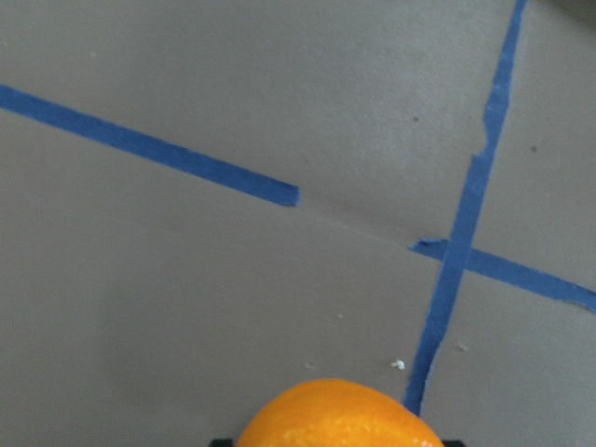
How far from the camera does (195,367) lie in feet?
0.575

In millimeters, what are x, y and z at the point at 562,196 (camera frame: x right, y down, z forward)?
(119, -12, 194)

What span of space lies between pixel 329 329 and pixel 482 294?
0.068 meters

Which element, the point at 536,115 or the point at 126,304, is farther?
the point at 536,115

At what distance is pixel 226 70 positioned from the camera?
7.55 inches

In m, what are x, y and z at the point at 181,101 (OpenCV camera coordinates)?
(-0.052, -0.053, 0.189)

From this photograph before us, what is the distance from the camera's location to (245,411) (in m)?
0.174

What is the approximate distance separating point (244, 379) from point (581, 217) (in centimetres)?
16.4

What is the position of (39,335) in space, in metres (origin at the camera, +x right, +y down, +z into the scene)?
(-0.105, 0.046, 0.173)

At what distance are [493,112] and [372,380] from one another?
0.431 feet

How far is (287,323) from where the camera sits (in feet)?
0.589

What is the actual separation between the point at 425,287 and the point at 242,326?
7.9cm

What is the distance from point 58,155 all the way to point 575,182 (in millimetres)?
229

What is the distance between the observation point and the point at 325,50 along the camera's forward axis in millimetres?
196

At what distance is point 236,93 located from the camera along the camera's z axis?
7.51 inches

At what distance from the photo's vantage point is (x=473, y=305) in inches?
7.29

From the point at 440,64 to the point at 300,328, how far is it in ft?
0.443

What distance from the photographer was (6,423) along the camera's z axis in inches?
6.62

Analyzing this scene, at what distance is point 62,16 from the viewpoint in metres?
0.190
